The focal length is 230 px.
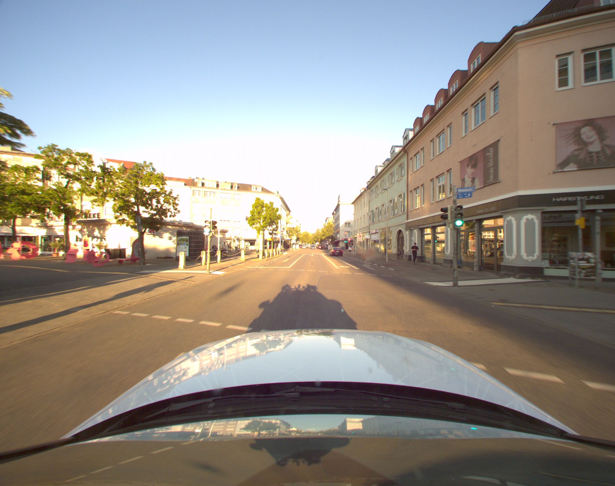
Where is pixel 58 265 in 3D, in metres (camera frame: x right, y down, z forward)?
(-18.44, 1.72, 16.75)

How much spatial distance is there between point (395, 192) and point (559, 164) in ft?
54.0

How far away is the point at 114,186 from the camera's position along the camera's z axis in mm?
17441

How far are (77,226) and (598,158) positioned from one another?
1650 inches

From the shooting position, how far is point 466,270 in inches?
539

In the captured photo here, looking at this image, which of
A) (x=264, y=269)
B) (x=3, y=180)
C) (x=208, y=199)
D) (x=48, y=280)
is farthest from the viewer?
(x=208, y=199)

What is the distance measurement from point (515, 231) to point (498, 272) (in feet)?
8.42

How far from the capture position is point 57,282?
8.77m

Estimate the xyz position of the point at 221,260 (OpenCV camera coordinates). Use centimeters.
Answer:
(-859, 179, 2201)

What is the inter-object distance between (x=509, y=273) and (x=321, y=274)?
8.79m

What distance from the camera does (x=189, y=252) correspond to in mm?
20217

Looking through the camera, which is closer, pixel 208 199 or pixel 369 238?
pixel 369 238

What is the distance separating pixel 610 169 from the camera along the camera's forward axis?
9.44m

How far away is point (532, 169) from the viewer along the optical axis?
408 inches

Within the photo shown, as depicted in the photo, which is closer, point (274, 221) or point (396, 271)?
point (396, 271)

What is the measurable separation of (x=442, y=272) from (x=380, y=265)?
6.38 meters

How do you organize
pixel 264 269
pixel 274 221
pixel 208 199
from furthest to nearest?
1. pixel 208 199
2. pixel 274 221
3. pixel 264 269

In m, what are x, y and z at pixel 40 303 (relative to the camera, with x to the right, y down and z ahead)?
(-7.08, 1.60, 6.01)

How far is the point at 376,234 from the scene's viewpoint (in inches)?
1352

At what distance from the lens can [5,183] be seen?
247 inches

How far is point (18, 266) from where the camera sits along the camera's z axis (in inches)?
648

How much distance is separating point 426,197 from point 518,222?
8.95 metres

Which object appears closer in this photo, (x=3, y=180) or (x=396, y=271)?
(x=3, y=180)
